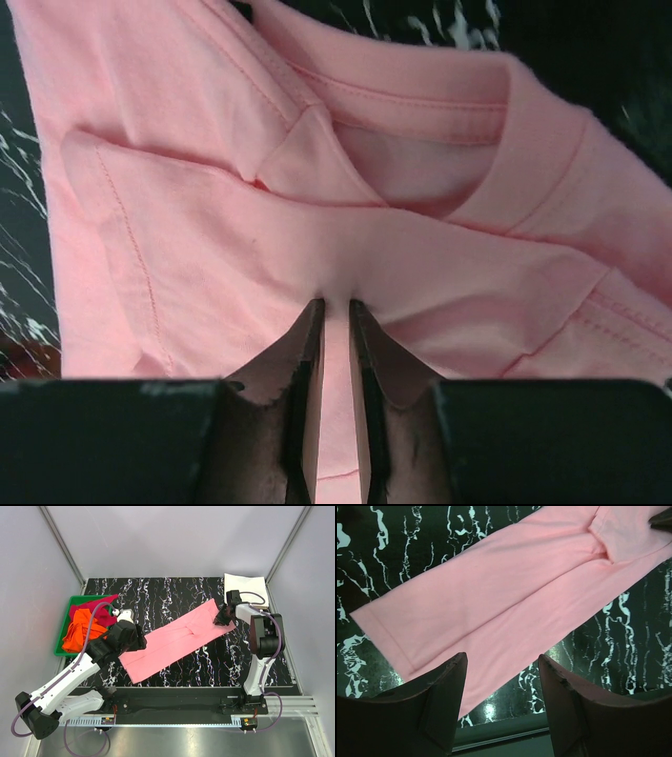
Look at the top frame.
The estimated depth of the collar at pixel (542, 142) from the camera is 97 millimeters.
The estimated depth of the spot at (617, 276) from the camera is 104 millimeters.
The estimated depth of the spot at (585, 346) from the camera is 113 millimeters.
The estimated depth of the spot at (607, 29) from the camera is 85 millimeters.
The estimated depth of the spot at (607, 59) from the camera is 87 millimeters.
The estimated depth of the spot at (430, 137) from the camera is 108 millimeters.
